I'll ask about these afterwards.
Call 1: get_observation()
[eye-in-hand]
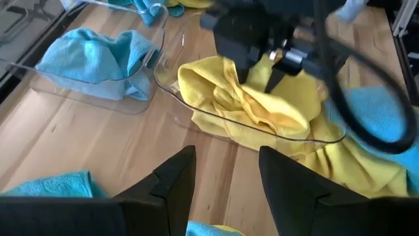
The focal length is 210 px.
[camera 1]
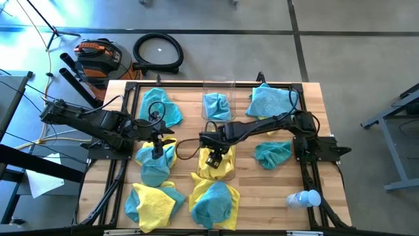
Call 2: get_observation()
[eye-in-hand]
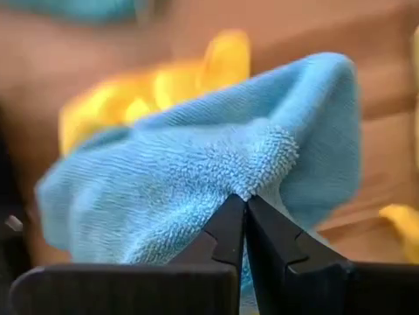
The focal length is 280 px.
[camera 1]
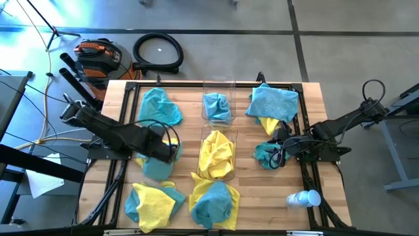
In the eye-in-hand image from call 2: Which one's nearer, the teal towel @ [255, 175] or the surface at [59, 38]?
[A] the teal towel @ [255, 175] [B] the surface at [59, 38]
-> A
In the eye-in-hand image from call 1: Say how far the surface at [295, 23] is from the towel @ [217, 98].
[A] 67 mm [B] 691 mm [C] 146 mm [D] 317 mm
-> C
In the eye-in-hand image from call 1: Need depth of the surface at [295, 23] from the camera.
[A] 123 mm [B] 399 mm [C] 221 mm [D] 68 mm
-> C
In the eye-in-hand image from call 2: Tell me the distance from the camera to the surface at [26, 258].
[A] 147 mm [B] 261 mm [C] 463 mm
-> B
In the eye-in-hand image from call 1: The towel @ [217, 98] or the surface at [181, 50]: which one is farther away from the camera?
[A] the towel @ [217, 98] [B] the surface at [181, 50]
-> B
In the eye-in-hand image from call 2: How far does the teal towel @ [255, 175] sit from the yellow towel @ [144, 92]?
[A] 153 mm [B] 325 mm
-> A
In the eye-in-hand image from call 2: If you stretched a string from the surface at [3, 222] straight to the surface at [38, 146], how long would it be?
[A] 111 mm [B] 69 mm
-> B
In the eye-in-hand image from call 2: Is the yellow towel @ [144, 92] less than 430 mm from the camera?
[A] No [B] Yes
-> B
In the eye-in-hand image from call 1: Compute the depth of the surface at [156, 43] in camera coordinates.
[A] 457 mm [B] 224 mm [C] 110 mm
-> A
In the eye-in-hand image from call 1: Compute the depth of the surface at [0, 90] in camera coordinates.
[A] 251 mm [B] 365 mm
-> B
